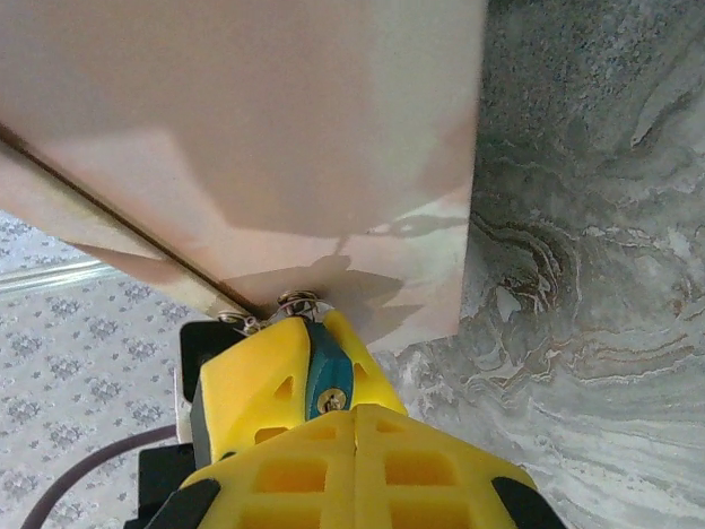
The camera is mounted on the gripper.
| distance point (271, 193) to the teal padlock near (324, 371) | 0.047 metres. |
| the teal padlock near (324, 371) camera distance | 0.110 metres. |
| point (87, 336) depth estimate | 0.800 metres. |
| point (393, 456) z-depth | 0.071 metres. |
| point (380, 483) camera distance | 0.063 metres. |
